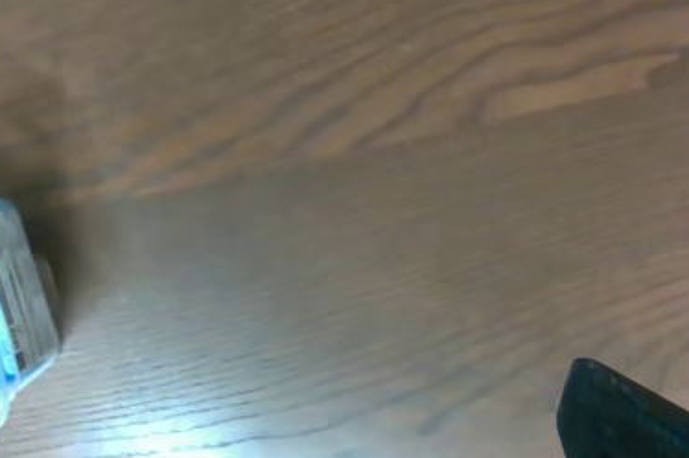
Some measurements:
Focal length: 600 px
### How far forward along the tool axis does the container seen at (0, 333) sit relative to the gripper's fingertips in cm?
17.3

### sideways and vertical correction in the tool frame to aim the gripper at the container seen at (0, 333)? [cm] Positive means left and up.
[+13.6, -12.5]

